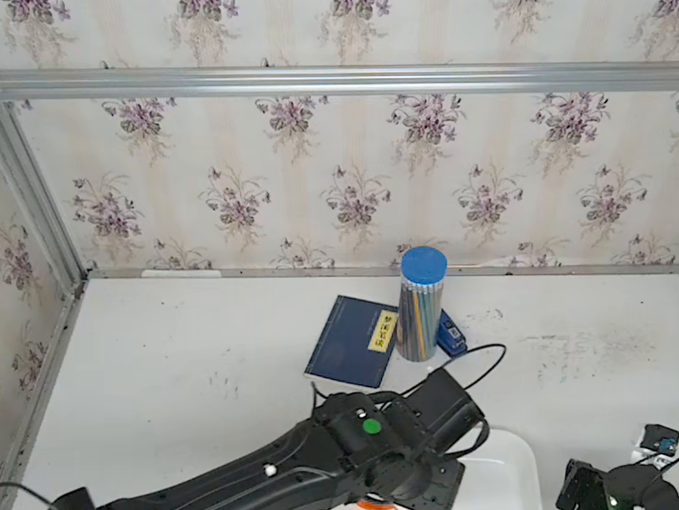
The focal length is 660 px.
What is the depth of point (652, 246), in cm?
125.7
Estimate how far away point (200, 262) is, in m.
1.26
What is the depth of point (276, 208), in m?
1.17
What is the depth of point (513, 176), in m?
1.14
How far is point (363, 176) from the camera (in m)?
1.13
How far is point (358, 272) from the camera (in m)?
1.26
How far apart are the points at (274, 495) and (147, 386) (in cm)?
65.6
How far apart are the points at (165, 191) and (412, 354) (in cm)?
51.2
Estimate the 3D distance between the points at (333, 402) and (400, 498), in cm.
15.7
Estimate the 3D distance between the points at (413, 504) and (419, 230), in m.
0.64
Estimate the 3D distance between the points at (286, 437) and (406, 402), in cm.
12.8
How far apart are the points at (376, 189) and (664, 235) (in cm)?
55.0
